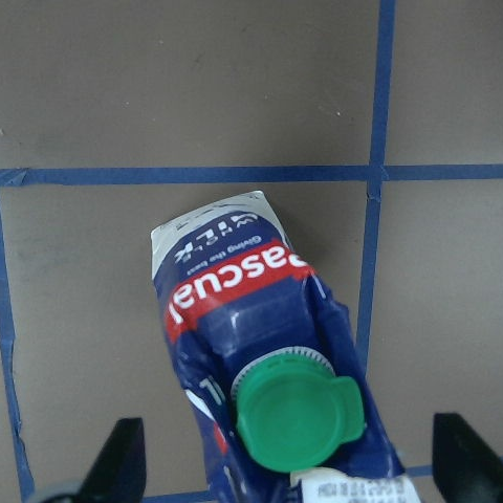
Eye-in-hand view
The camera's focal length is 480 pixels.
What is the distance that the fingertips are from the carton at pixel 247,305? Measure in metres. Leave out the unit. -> 0.049
